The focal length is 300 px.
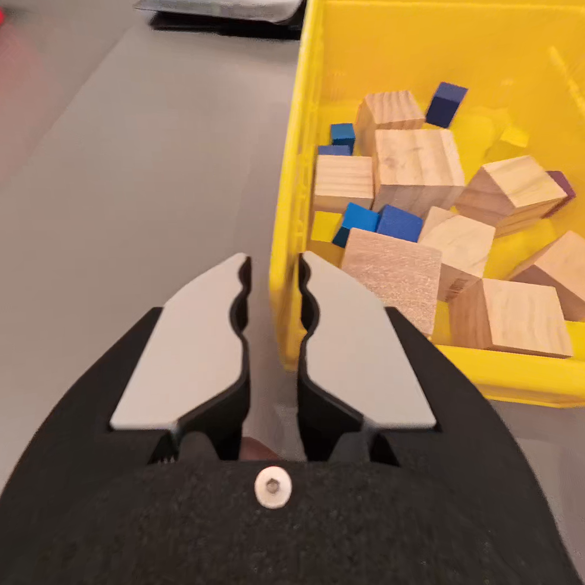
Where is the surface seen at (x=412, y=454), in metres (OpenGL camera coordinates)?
(0.023, -0.031, -0.060)

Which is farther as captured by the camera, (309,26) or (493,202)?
(493,202)

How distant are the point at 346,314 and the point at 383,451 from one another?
39 millimetres

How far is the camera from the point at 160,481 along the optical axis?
5.0 cm

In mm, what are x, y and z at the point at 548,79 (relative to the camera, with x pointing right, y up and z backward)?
(211, 177, -251)

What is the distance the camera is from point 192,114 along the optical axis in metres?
0.293

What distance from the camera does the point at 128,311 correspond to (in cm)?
20.5

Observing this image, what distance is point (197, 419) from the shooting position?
0.065 m

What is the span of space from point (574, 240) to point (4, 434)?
35.4 centimetres

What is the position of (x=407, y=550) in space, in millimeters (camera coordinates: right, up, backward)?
(16, -36, -45)

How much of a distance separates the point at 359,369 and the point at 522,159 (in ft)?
0.742

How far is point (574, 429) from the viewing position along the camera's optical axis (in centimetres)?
18.1

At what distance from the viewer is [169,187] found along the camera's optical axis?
9.93 inches

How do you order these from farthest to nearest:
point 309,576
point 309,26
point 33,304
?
point 33,304 → point 309,26 → point 309,576

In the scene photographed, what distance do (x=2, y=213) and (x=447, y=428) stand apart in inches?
13.35

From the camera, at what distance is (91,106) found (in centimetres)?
29.6

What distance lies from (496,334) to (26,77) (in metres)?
0.552

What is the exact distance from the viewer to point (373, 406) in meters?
0.068

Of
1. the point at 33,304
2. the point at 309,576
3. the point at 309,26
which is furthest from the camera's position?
the point at 33,304

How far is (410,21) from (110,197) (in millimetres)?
288

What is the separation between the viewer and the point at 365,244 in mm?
168

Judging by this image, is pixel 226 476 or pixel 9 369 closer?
pixel 226 476

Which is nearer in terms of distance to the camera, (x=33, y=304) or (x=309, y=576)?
(x=309, y=576)
